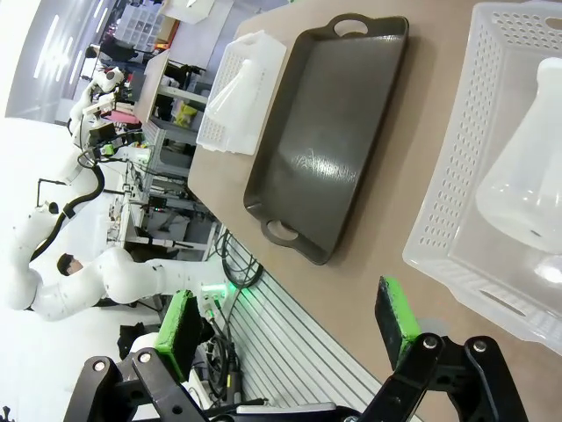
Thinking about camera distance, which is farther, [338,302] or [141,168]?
[141,168]

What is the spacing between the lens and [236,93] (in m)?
0.70

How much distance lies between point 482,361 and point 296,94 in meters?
0.59

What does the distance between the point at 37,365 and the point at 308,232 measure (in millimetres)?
2657

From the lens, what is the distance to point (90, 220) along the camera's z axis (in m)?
2.56

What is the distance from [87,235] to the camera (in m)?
2.55

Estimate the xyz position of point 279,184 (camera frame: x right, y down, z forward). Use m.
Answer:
(-0.004, -0.064, 0.607)

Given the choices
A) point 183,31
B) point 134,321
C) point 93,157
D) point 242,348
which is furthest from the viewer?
point 183,31

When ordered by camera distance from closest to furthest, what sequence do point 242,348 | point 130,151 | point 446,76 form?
point 446,76 < point 242,348 < point 130,151

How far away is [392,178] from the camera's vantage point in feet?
1.33

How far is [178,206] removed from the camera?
8.586 feet

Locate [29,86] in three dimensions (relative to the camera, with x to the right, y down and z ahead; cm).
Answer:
(-340.8, -177.3, 306.9)

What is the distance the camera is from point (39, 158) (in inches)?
92.65

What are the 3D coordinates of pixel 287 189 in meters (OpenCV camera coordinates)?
(0.011, -0.052, 0.584)

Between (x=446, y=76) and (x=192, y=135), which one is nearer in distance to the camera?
(x=446, y=76)

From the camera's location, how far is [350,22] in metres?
0.49

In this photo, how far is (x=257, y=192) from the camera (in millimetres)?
653

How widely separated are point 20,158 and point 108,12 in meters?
2.87

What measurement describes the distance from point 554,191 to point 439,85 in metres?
0.22

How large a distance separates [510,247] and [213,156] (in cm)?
80.0

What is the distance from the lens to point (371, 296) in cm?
40.5

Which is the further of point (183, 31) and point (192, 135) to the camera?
point (183, 31)

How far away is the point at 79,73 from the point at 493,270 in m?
5.09
